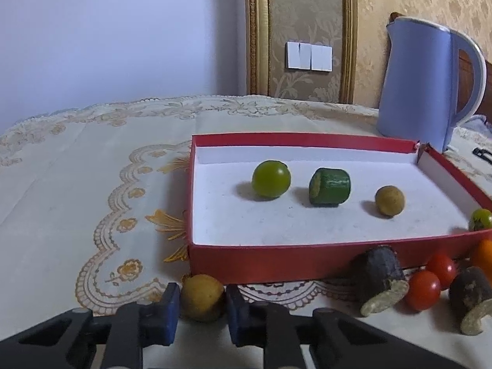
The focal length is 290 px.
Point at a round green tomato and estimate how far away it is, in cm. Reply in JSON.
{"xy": [271, 175], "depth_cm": 24.5}
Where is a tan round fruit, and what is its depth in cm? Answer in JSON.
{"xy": [389, 199], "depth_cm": 22.4}
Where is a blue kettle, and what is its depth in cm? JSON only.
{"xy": [420, 90], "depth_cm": 34.4}
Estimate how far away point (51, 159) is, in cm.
37.5
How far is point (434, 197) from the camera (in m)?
0.259
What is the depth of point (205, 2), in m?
0.739
